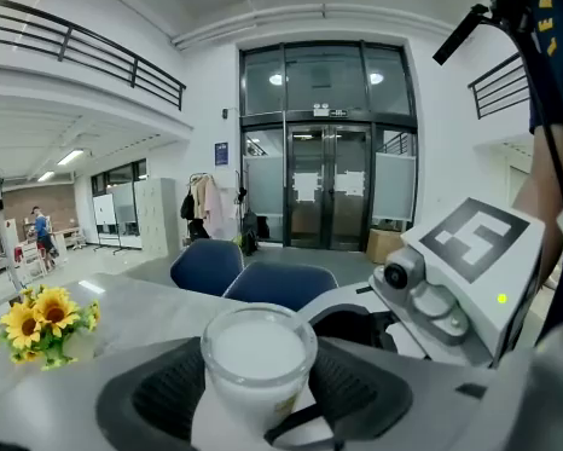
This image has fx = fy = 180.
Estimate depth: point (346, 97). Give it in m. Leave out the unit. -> 3.374
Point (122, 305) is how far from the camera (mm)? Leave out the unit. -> 400
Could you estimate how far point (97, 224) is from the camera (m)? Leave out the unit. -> 4.053
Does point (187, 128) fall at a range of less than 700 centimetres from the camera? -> Yep
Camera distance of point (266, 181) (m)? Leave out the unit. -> 3.789
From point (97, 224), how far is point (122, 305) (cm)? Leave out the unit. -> 635.9
